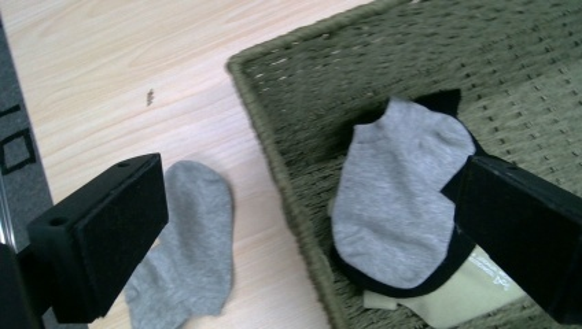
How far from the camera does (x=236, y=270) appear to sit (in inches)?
9.58

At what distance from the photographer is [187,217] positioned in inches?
9.56

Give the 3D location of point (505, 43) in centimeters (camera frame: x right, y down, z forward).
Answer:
(19.2, -10.9, 26.3)

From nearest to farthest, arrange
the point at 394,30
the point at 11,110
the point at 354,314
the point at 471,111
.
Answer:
the point at 394,30 < the point at 354,314 < the point at 471,111 < the point at 11,110

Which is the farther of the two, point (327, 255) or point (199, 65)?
point (199, 65)

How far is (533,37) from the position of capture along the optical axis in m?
0.264

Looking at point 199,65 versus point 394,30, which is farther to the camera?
point 199,65

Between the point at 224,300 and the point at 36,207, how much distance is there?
0.982 m

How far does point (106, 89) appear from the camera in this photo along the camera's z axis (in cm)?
27.5

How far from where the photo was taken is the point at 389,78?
248 mm

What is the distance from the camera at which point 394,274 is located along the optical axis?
196mm

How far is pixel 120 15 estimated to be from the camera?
0.946ft

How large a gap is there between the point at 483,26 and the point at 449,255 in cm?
17.0

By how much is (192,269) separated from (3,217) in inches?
40.75

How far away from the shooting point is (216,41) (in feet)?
0.917

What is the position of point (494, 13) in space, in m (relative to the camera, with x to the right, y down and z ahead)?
(0.142, -0.106, 0.206)

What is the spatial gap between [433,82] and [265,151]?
0.632ft

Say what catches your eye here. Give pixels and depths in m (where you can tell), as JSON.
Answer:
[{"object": "basket", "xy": [275, 137]}, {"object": "grey sock", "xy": [188, 250], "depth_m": 0.245}, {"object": "table", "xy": [103, 62], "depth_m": 0.280}]
